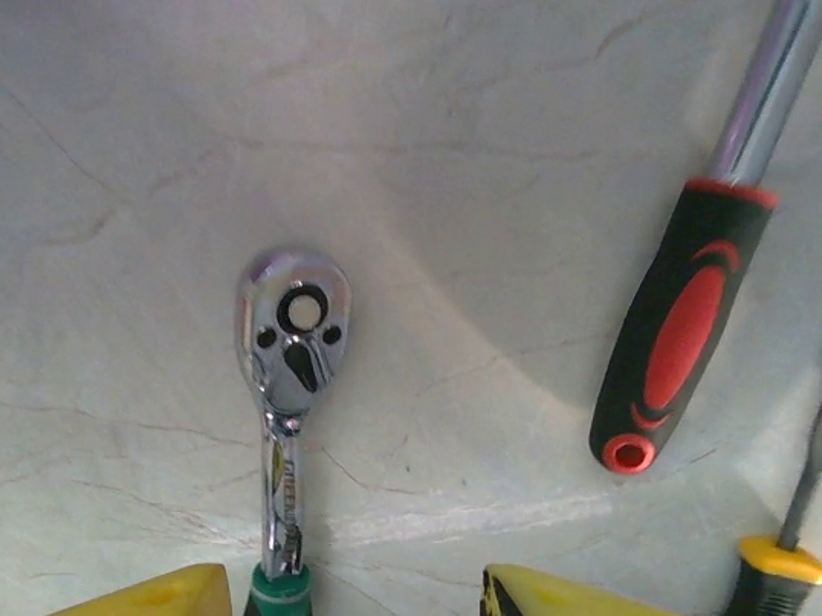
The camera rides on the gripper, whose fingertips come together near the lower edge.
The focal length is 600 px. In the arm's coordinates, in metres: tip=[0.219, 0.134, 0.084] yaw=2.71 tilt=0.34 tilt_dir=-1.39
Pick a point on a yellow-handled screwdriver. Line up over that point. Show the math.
Yellow-handled screwdriver: at (781, 573)
Spot straight below the gripper: (406, 448)
Error right in the image ≈ 0.090 m
Error up in the image ≈ -0.023 m
Image right, in the arm's axes = (cos(yaw), sin(yaw)) = (cos(2.71), sin(2.71)) = (-0.908, 0.418)
Image up, in the arm's axes = (-sin(yaw), cos(yaw)) = (-0.418, -0.908)
Move = error right * image right + error up * image up = 0.090 * (-0.908, 0.418) + (-0.023) * (-0.418, -0.908) = (-0.072, 0.059) m
Goal = tip + move = (0.219, 0.134) + (-0.072, 0.059) = (0.147, 0.193) m
Length of the move = sqrt((-0.072)^2 + 0.059^2) = 0.093 m
Lined up before moving (within 0.02 m)? 0.093 >= 0.02, so no
